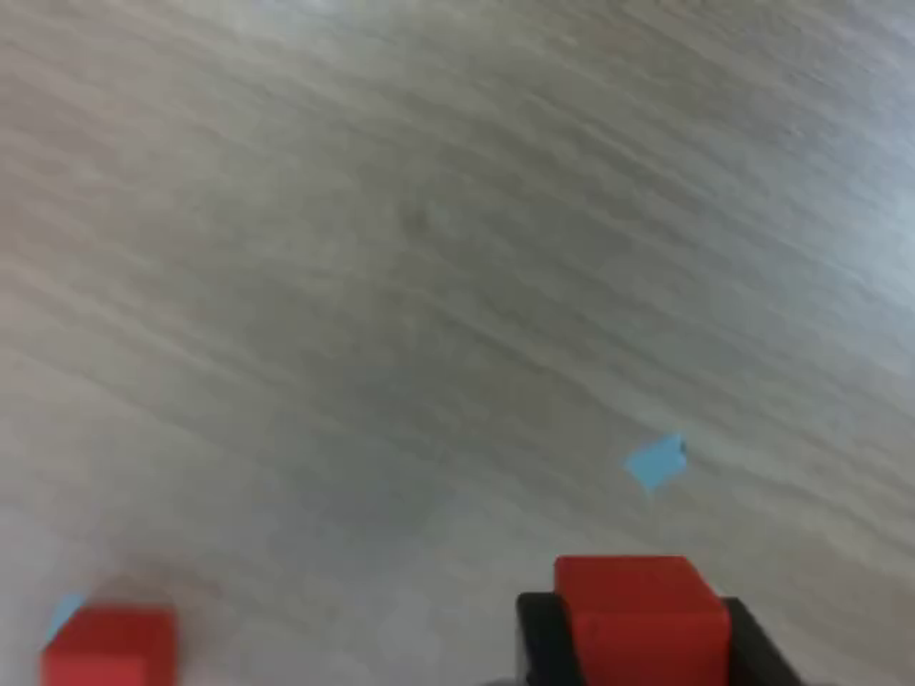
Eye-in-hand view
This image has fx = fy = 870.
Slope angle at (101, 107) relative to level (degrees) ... 0
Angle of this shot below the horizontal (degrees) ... 76
